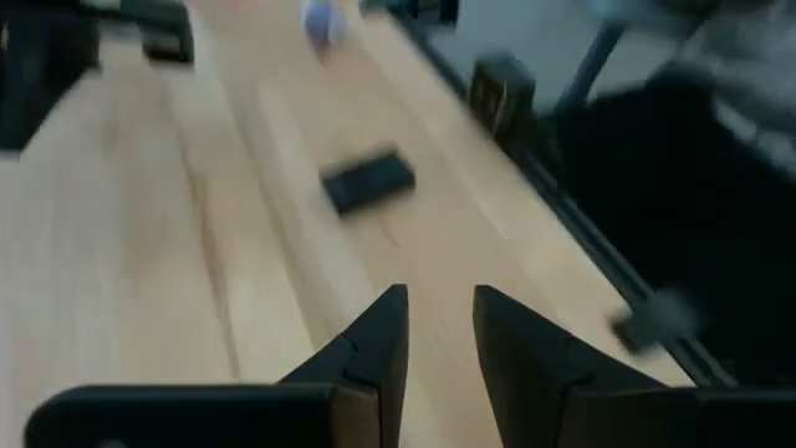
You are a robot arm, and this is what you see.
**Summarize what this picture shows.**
A blurry view past two dark gripper fingers shows a light wooden tabletop with a small black object on it, other dark items near its edges, and a dark area beyond the table on the right.

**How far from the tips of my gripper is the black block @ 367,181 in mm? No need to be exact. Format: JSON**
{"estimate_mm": 185}

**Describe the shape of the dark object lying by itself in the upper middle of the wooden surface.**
It looks like a rectangular block.

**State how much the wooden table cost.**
Can't tell from the photo.

